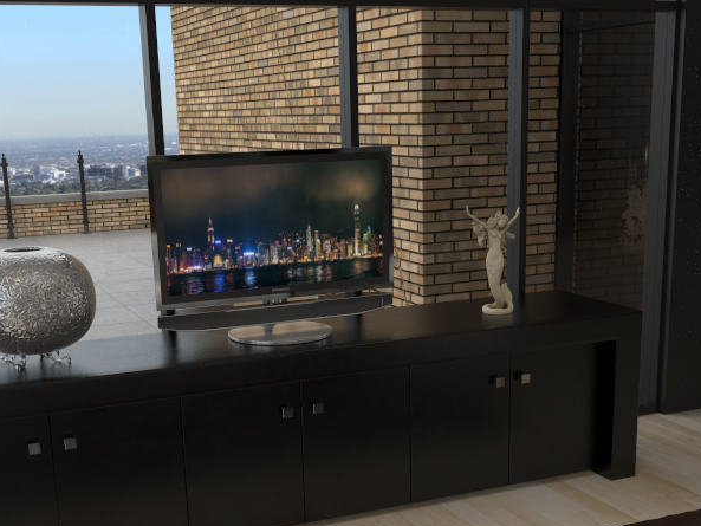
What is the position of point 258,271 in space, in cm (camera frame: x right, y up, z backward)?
(-35, -3, -402)

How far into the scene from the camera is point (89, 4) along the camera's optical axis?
413cm

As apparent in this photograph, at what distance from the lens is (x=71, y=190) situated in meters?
4.18

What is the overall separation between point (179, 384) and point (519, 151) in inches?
83.6

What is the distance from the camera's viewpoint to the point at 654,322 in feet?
17.8

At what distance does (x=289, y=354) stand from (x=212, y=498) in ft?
2.03

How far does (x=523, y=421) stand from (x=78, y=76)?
2261 millimetres

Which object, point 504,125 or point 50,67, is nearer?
point 50,67

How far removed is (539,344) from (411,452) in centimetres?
68

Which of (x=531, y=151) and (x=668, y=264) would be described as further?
(x=668, y=264)

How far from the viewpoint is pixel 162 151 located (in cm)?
426

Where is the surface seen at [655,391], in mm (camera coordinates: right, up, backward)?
(1600, -676, -5453)

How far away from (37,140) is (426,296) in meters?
1.86

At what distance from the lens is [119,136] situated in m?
4.23

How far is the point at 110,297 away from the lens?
429 centimetres

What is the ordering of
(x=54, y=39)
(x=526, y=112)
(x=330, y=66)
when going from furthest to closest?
1. (x=526, y=112)
2. (x=330, y=66)
3. (x=54, y=39)

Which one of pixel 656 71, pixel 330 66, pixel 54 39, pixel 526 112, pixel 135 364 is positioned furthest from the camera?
pixel 656 71

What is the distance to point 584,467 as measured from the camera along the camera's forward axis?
4503 millimetres

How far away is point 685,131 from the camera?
524 cm

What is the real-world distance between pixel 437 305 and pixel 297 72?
1.16 meters

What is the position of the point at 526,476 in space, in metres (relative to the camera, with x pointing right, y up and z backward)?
(0.75, -0.91, -4.39)

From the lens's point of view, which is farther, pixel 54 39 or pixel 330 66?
pixel 330 66

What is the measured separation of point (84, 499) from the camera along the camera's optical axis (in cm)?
362
